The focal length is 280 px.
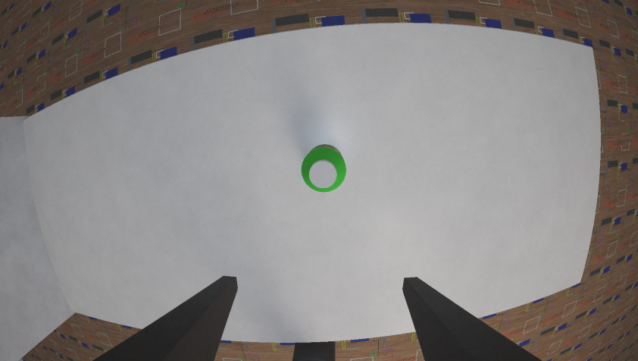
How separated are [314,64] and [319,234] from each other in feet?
0.85

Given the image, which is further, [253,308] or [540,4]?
[540,4]

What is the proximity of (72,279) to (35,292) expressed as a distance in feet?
0.41

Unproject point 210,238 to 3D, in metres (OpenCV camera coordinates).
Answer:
(-0.184, 0.098, 0.443)

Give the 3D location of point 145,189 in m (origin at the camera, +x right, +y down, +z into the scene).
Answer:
(-0.310, 0.017, 0.433)

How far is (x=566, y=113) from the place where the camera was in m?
0.37

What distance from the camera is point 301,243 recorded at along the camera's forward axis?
0.44 m

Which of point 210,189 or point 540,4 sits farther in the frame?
point 540,4

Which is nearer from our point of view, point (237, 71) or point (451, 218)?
point (237, 71)

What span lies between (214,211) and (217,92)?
191 mm

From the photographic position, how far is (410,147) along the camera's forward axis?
0.40 metres

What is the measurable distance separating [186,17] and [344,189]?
3.439 ft

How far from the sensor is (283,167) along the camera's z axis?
0.42 m

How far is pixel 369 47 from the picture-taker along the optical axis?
377 millimetres

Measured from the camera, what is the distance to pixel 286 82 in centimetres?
39.2

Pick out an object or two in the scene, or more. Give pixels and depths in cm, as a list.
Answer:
- bottle (323, 168): 30.2 cm

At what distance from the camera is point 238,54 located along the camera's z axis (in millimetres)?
386

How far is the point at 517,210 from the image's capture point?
0.41m
